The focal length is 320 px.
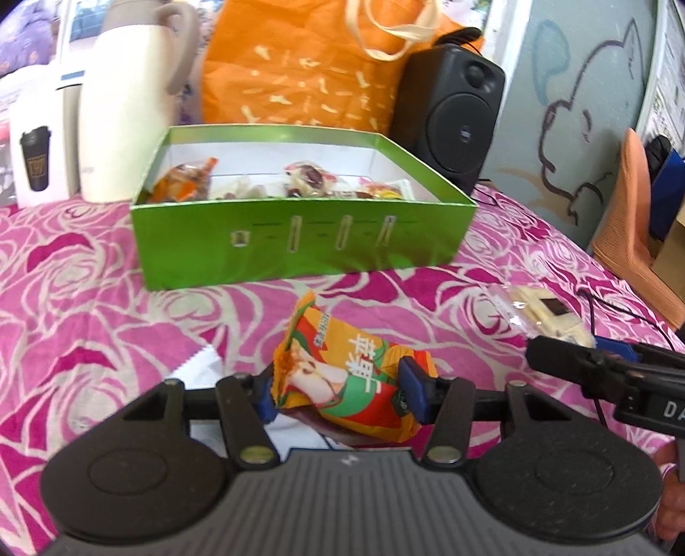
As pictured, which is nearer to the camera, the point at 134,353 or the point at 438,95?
the point at 134,353

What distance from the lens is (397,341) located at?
0.209 m

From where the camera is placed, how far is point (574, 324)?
0.537ft

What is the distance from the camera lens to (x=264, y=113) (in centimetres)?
34.3

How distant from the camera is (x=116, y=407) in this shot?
4.63 inches

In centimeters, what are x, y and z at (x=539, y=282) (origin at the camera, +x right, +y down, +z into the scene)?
(22.1, -0.2, 33.3)

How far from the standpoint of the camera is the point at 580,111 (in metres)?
0.613

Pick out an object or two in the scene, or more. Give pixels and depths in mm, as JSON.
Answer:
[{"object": "orange snack packet", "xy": [342, 384], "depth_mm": 129}, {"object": "cracker packet", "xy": [544, 317], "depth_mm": 154}, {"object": "cream thermos jug", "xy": [127, 119], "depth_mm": 242}, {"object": "black speaker", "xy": [454, 107], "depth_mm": 353}, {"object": "open green box", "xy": [300, 252], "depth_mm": 228}, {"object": "orange bag", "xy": [300, 72], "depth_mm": 337}]

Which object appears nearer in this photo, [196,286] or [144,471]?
[144,471]

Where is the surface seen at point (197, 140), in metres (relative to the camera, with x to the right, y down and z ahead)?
(-0.181, -0.168, 0.313)

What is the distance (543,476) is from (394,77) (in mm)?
503

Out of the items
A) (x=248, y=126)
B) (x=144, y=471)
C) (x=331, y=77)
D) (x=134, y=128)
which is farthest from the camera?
(x=331, y=77)

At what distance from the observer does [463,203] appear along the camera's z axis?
28.4cm

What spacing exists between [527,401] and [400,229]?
0.612ft

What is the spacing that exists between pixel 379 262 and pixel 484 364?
11.9cm

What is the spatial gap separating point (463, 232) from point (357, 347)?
0.610ft

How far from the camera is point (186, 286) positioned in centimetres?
20.5

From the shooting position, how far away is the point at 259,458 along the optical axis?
0.189ft
